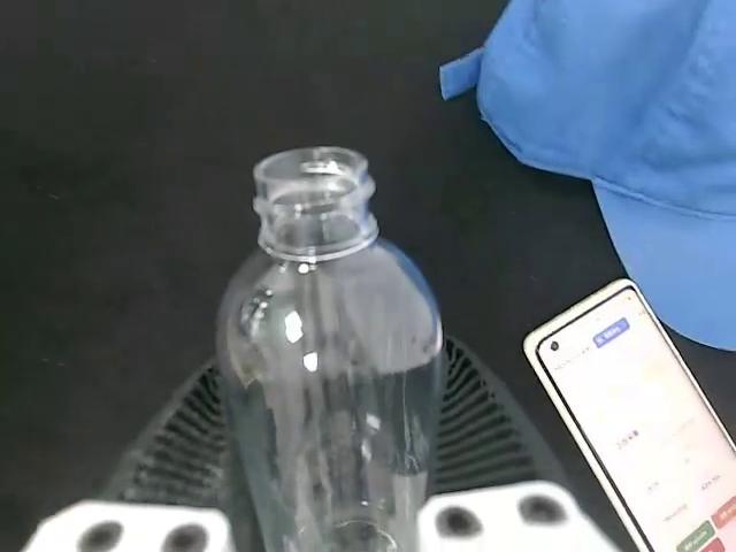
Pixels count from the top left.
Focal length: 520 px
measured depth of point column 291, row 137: 26.0 centimetres
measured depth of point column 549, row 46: 24.0 centimetres
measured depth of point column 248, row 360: 11.0 centimetres
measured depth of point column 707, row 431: 26.4 centimetres
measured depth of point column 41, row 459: 20.9 centimetres
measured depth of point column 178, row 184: 24.5 centimetres
